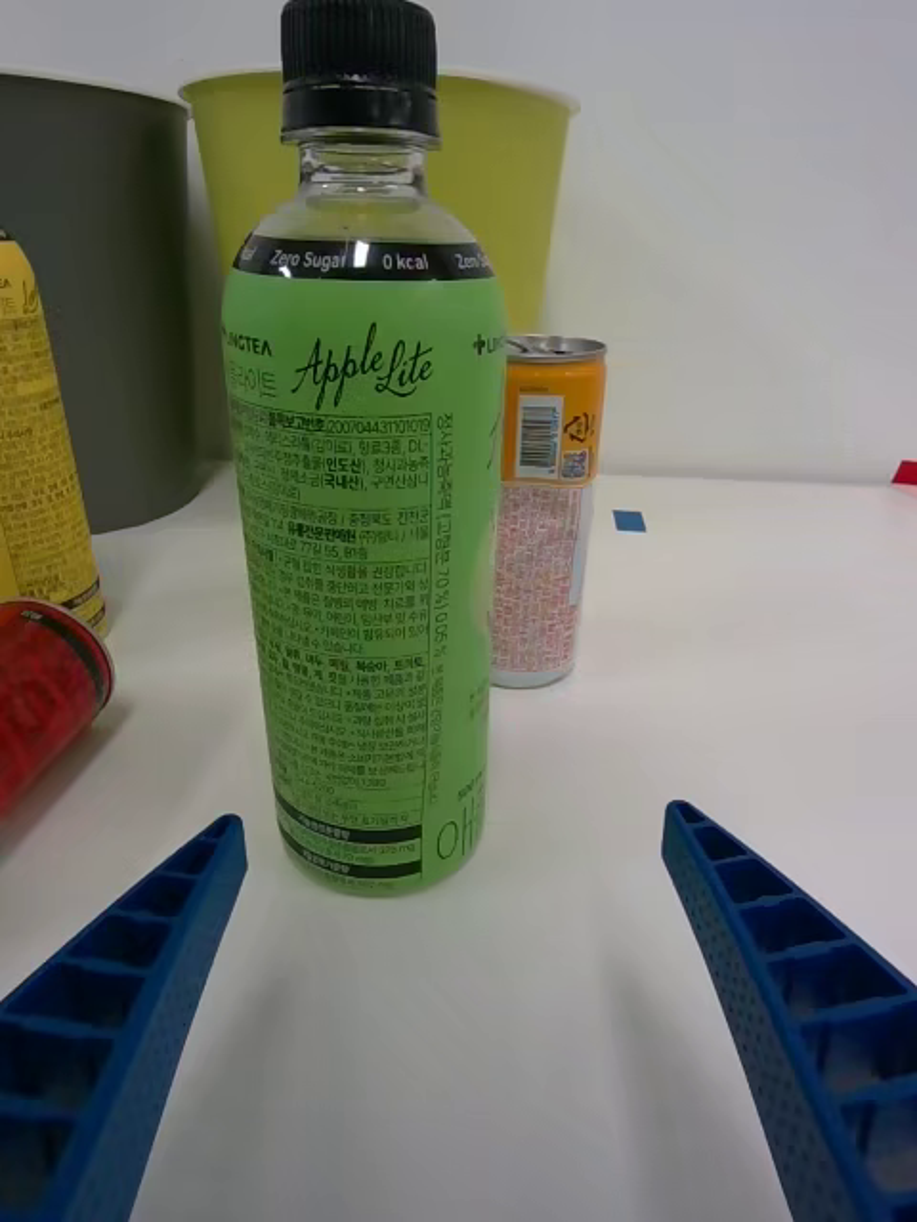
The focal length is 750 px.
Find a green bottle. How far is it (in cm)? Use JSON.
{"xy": [365, 480], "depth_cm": 15.2}
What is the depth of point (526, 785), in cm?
25.8
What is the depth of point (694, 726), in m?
0.29
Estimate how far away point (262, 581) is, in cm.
17.4
